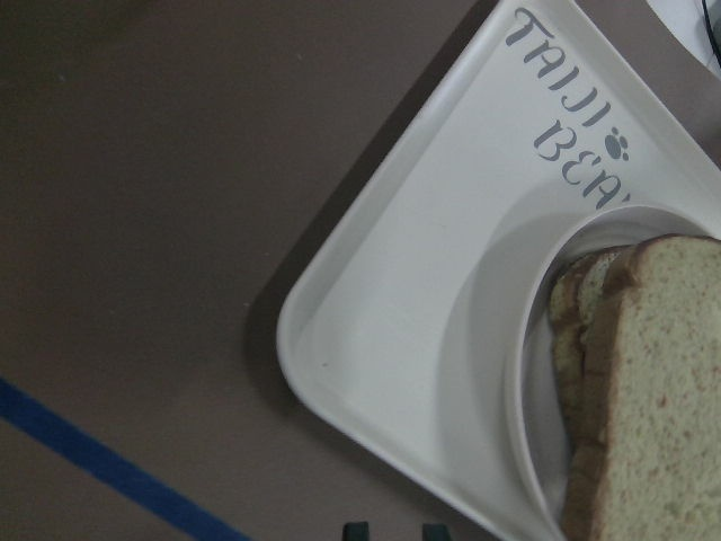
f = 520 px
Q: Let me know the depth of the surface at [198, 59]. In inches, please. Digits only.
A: 8.3
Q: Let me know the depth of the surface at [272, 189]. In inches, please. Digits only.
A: 8.6
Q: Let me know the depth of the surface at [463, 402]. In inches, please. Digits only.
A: 9.5
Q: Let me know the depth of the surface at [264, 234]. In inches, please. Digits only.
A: 8.4
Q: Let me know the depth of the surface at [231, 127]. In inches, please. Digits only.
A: 8.4
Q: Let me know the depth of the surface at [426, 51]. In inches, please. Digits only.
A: 10.3
